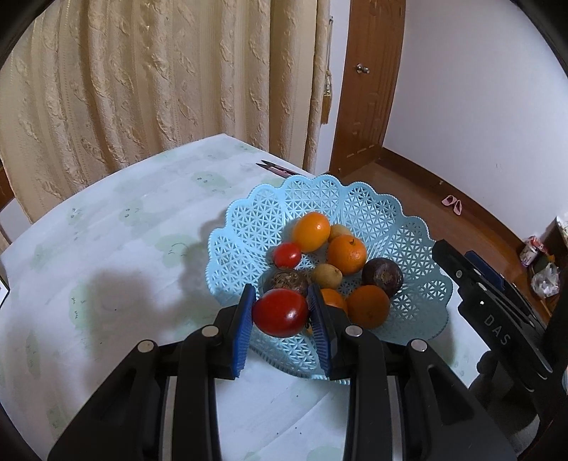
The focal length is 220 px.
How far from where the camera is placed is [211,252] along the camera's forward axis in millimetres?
163

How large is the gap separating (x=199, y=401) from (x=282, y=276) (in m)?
0.141

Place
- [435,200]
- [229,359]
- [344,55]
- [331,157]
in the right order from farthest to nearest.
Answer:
1. [435,200]
2. [331,157]
3. [344,55]
4. [229,359]

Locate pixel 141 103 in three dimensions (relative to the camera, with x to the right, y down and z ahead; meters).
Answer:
(-0.402, -0.374, 0.444)

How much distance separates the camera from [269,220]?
23.2 centimetres

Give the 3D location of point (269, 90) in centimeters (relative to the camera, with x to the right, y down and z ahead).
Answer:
(-4.5, -56.0, 71.8)

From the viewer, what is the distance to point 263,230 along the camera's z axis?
8.90 inches

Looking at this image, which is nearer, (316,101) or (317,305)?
(317,305)

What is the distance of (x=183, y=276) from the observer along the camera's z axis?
0.206 m

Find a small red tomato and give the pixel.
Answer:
(287, 255)

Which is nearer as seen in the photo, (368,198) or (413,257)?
(413,257)

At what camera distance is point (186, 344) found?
6.8cm

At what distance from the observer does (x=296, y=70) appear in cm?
64.7

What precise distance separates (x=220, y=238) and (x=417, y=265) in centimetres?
19.1

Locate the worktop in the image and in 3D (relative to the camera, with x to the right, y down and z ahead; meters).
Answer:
[107,266], at (-0.215, 0.040, 0.203)

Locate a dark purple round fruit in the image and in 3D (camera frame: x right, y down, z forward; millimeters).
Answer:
(382, 277), at (93, 40, 184)

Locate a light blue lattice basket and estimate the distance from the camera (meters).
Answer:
[249, 227], 0.214 meters

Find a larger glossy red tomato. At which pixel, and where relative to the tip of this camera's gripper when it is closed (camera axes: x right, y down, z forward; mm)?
(280, 312), offset (0, 3, -30)

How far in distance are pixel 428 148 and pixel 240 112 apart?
1.949 meters

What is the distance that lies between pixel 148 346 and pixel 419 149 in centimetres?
242.0

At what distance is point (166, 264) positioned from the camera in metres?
0.215

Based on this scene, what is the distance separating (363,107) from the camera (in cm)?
139.9

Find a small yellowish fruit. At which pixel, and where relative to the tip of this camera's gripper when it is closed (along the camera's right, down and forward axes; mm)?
(327, 275), offset (40, 1, 54)
